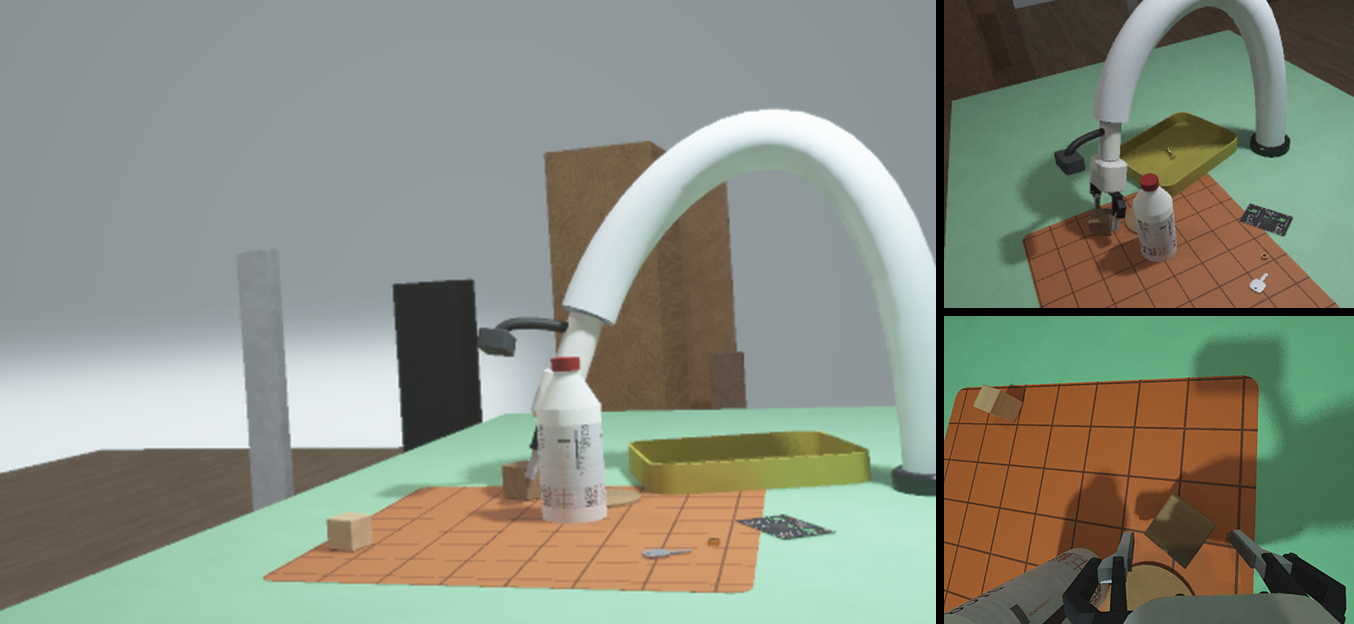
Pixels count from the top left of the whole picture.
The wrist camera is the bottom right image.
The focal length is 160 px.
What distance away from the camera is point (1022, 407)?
0.710 ft

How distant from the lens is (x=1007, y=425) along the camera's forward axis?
217 mm

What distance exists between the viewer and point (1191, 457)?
16.1 centimetres

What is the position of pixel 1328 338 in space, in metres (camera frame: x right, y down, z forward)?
(0.170, -0.124, 0.151)

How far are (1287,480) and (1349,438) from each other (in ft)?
0.20

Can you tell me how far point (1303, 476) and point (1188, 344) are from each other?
17.6cm

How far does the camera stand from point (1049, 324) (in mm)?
228

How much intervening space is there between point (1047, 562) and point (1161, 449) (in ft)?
0.47

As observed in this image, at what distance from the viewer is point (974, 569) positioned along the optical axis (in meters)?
0.20

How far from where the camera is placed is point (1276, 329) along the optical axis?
0.533ft

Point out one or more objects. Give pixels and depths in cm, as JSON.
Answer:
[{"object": "block", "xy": [998, 403], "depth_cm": 19.2}, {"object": "cube", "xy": [1180, 530], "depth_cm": 11.8}]

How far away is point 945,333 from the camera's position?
276mm

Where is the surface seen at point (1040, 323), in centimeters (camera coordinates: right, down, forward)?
(-15.7, -21.2, 23.2)

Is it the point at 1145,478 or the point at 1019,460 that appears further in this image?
the point at 1019,460

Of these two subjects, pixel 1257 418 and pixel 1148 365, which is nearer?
pixel 1257 418

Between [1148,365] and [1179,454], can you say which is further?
[1148,365]

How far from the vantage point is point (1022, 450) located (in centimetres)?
20.6

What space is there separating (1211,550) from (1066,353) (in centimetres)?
29.1
